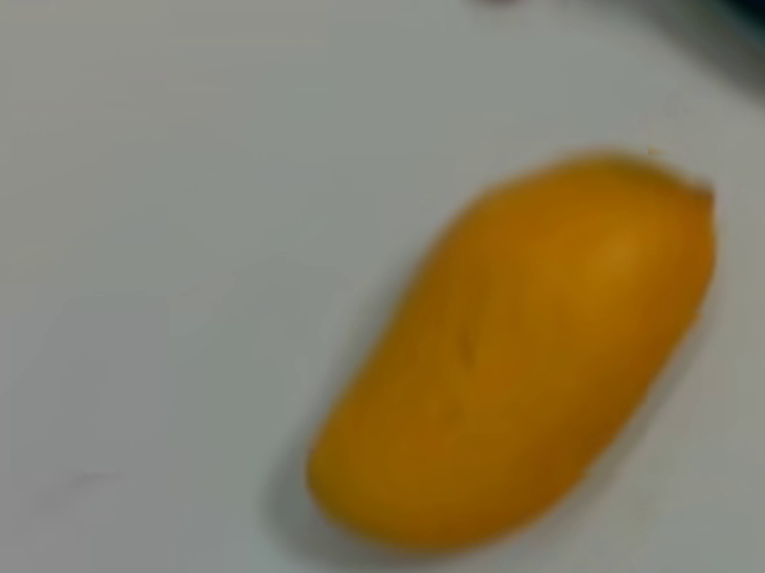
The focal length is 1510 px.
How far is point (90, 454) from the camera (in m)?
0.43
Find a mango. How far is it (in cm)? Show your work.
Location: (517, 347)
Opposite edges: (391, 546), (644, 161)
Span in pixels = sqrt((644 - 391)^2 + (546 - 161)^2) = 461 px
Real span ≈ 11.3 cm
Depth = focal length * real span / span in pixels = 1510 * 11.3 / 461 = 37.0 cm
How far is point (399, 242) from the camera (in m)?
0.42
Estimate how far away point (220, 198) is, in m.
0.43
